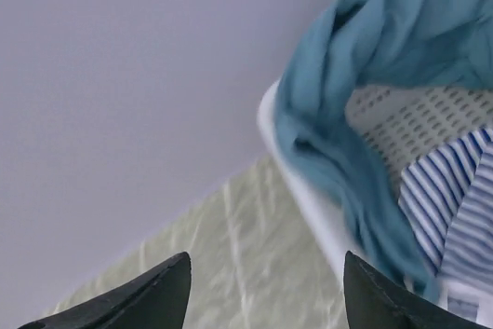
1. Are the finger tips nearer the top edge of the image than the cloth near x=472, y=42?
no
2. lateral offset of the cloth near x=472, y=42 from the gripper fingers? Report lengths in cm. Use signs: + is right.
18.1
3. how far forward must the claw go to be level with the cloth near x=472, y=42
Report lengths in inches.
10.1
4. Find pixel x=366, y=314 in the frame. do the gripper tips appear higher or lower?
higher
